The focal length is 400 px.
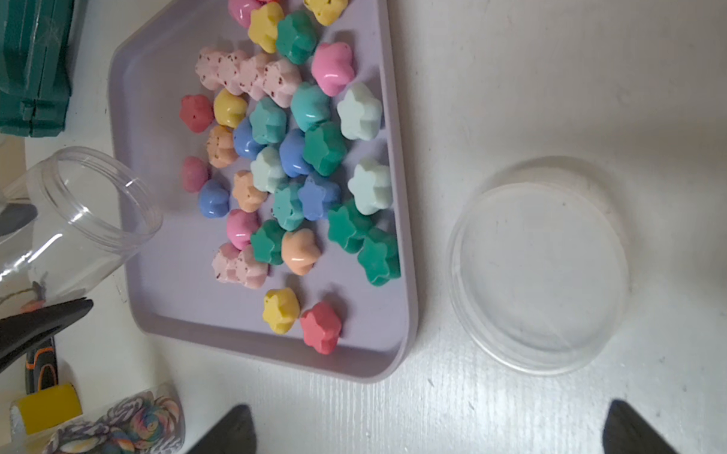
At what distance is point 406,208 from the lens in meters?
0.180

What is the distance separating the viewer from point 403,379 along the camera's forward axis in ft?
0.652

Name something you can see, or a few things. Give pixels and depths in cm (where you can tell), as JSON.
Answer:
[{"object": "tray", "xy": [394, 347], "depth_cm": 19.9}, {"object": "clear lid", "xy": [538, 266]}, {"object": "candies", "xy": [295, 146], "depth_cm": 21.8}]

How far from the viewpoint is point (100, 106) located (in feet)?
1.431

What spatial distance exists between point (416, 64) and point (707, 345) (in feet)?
0.475

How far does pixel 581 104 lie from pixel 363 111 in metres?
0.094

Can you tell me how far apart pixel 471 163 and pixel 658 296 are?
79 millimetres

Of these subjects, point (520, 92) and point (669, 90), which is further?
point (520, 92)

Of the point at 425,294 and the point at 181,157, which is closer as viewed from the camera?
the point at 425,294

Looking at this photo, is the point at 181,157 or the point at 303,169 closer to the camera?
the point at 303,169

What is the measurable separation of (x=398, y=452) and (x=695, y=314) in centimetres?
14.7

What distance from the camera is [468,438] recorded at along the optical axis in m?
0.176

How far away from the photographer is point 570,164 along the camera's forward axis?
0.440ft

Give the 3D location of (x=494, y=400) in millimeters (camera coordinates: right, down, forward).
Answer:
(56, 67, 165)

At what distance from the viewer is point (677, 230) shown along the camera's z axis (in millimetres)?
114

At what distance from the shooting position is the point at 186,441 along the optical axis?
1.208ft

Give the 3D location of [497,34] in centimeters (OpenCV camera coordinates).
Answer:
(5.3, -7.0, 14.7)

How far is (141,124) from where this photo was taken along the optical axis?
1.215 ft
